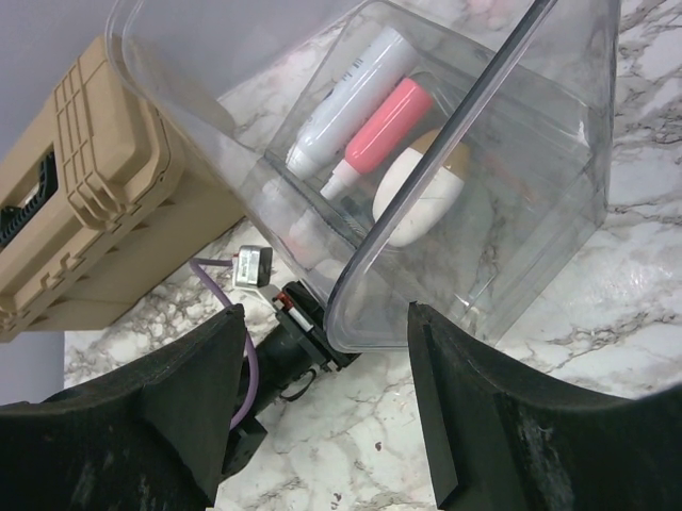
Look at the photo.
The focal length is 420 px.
Q1. How wide must the gripper open to fit around the white tube at pixel [375, 73]? Report lengths in centimetres. No need to be exact.
A1. Somewhere near 4 centimeters.

Q2. How much does the white tube at pixel [375, 73] measure along its longest side? Report lengths in centimetres. No need to be exact.
A2. Best guess, 15 centimeters.

Q3. I want to know how far the white tube at pixel [375, 73] is from the camera. Report lengths in centimetres. No need to be exact.
A3. Roughly 36 centimeters from the viewpoint.

